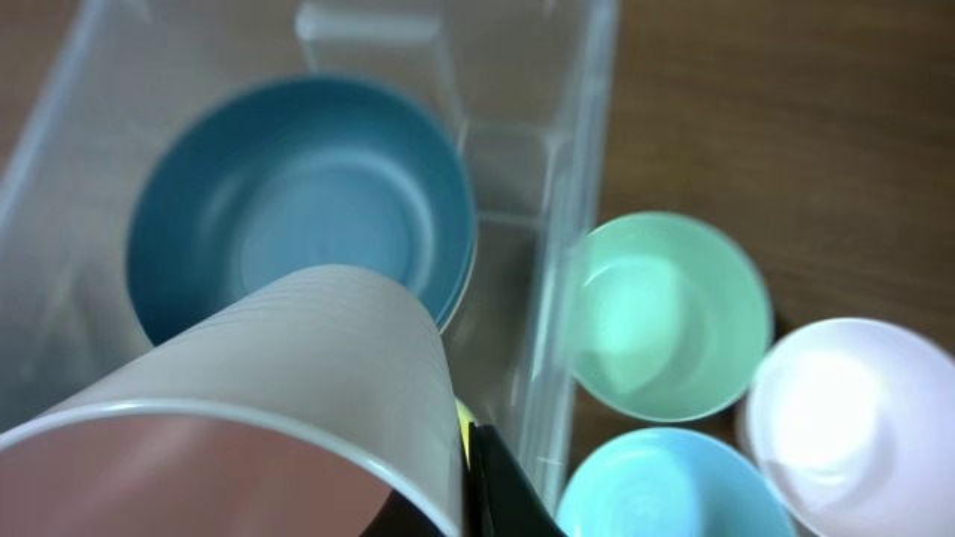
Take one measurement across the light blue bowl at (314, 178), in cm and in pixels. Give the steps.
Real span: about 20.0 cm
Edges: (134, 216), (472, 196)
Span in the image = sqrt((472 - 134)^2 + (216 - 196)^2) = 339 px
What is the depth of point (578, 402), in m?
0.307
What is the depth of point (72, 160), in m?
0.254
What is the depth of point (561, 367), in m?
0.188
